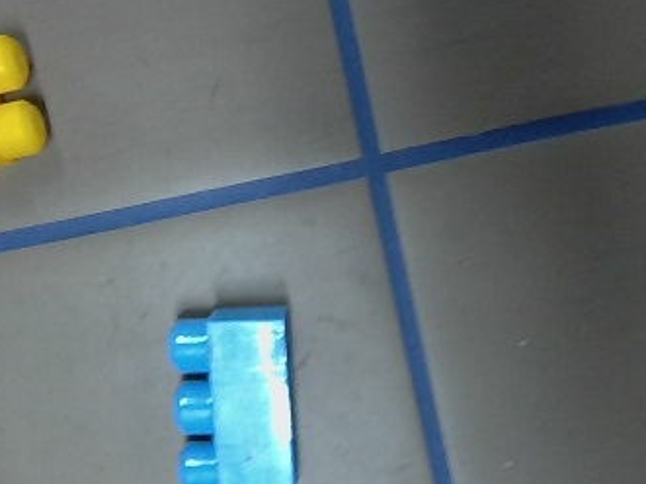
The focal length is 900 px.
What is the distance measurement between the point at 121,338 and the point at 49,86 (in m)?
0.131

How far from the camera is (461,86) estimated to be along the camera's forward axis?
0.446 m

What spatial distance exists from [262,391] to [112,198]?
12.3 cm

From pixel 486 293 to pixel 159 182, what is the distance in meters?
0.175

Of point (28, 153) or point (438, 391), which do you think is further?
point (438, 391)

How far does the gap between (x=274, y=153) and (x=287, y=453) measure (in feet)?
0.484

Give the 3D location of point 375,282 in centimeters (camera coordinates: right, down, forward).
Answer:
(2.7, 2.0, 45.8)

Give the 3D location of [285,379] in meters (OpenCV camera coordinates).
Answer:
(-0.018, 0.066, 0.433)

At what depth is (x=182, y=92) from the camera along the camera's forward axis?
44.7 centimetres

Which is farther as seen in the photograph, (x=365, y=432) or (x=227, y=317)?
(x=365, y=432)

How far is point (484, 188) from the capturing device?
0.452 m

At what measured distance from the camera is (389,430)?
0.468 m

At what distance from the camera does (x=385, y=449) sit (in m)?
0.470

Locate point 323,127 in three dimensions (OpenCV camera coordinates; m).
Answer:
(0.000, -0.057, 0.449)

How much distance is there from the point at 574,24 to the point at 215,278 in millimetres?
217

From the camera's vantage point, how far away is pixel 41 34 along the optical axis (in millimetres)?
444

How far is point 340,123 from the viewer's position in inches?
17.66

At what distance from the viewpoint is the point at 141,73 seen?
0.446 meters

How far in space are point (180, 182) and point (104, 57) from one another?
7.1cm

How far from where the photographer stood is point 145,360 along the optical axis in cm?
46.5
